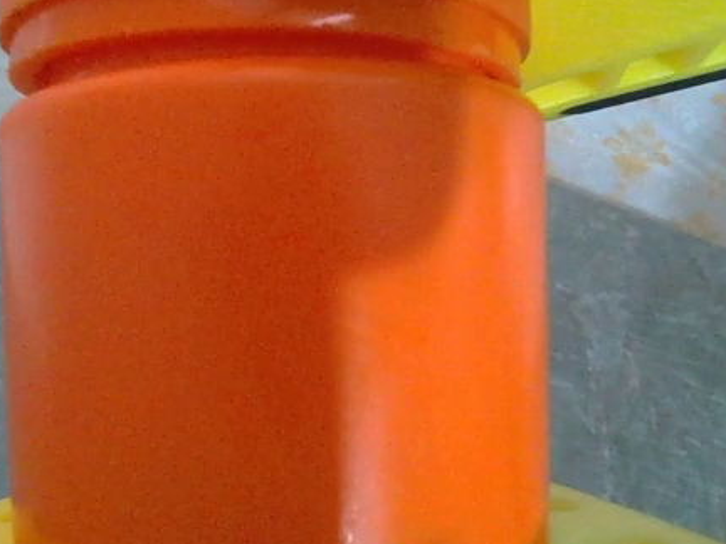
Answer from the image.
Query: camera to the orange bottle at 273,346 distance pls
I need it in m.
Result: 0.05 m.
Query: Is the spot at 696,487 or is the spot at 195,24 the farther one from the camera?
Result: The spot at 696,487.
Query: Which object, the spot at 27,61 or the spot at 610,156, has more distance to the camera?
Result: The spot at 610,156.
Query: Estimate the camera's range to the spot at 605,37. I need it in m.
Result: 0.08 m.
